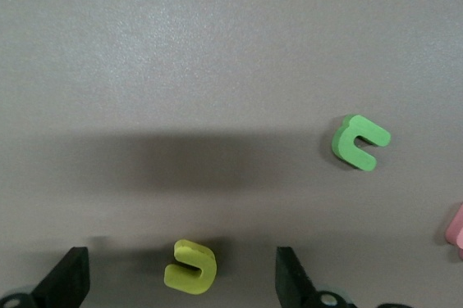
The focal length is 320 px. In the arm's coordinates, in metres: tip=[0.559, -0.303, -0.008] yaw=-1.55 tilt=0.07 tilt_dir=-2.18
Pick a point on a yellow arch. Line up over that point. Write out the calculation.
Yellow arch: pixel (190, 266)
Where the gripper would land: (182, 253)
Gap right in the picture ≈ 0.003 m
Gap up in the picture ≈ -0.008 m
Picture right, in the arm's axes = (cos(yaw), sin(yaw)) = (cos(-1.55), sin(-1.55)) = (0.021, -1.000)
Picture up, in the arm's axes = (-sin(yaw), cos(yaw)) = (1.000, 0.021)
Move = gap right · picture right + gap up · picture up = 0.003 · (0.021, -1.000) + (-0.008) · (1.000, 0.021) = (-0.008, -0.003) m
Target = tip + move = (0.559, -0.303) + (-0.008, -0.003) = (0.551, -0.306) m
Length of the move = √((-0.008)² + (-0.003)²) = 0.009 m
Lined up before the move (within 0.02 m)? 0.009 < 0.02, so yes
